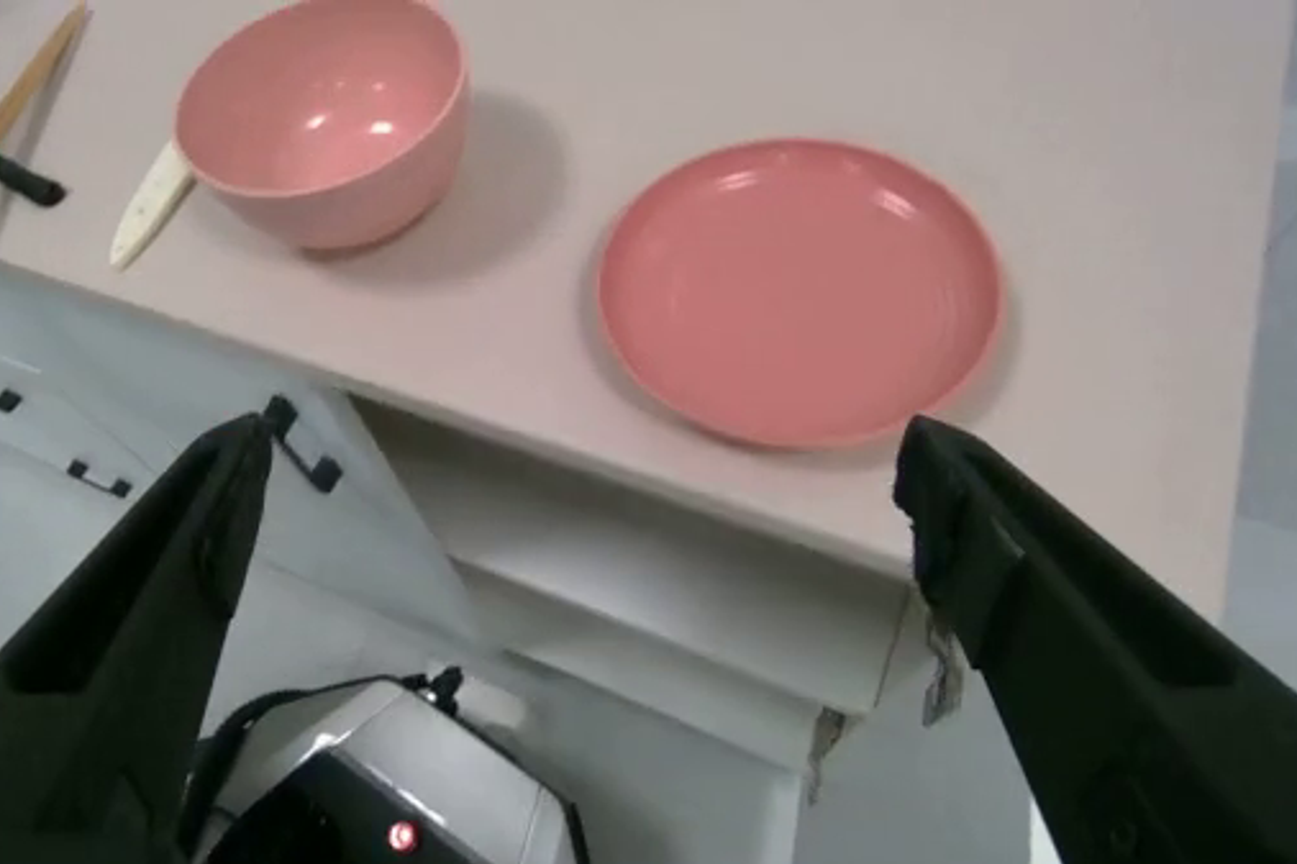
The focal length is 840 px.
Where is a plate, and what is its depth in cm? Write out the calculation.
Location: (801, 290)
Opposite edges: (598, 293), (1000, 293)
Apparent span = 1000 - 598 = 402 px
Actual span ≈ 16.8 cm
Depth = focal length × actual span / apparent span = 840 × 16.8 / 402 = 35.1 cm
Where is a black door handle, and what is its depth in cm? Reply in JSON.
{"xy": [321, 473], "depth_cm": 59.2}
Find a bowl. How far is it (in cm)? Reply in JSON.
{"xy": [321, 111], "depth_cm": 46.0}
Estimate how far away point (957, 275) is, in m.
0.360
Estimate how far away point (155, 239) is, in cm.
47.4
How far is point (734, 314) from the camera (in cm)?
38.9
